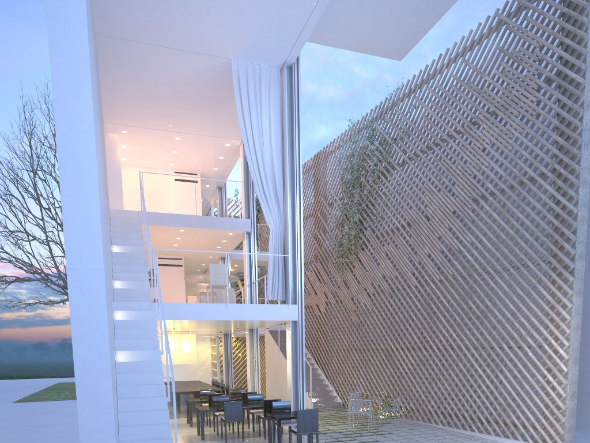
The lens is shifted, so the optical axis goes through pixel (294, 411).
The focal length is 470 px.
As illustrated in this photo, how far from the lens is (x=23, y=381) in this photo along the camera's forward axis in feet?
55.0

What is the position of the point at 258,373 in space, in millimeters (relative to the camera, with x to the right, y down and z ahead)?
(-521, -561, 6859)

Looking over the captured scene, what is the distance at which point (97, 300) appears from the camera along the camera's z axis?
265cm

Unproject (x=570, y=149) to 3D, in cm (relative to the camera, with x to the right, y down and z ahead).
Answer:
(232, -220, 398)

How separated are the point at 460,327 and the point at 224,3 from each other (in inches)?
189

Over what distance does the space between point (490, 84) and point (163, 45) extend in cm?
319

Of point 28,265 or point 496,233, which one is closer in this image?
point 496,233

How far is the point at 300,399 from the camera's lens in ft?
16.9

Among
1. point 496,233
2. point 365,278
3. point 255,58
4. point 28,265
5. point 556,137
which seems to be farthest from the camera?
point 28,265

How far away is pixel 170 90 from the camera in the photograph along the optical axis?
515cm

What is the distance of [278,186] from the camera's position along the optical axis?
192 inches

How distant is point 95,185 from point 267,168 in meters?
2.69

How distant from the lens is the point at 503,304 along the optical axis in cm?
477

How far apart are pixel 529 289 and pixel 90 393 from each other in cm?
392

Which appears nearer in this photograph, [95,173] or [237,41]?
[95,173]

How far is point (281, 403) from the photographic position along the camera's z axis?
4716 mm

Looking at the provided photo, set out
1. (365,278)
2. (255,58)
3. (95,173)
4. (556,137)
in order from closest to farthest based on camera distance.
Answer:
(95,173) → (556,137) → (255,58) → (365,278)

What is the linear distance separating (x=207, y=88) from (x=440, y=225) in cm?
295

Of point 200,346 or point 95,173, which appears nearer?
point 95,173

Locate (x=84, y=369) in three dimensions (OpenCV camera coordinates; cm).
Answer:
(-118, -24, 267)

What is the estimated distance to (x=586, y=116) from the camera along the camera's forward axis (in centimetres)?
397

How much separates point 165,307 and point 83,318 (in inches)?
78.4

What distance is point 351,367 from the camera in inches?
287
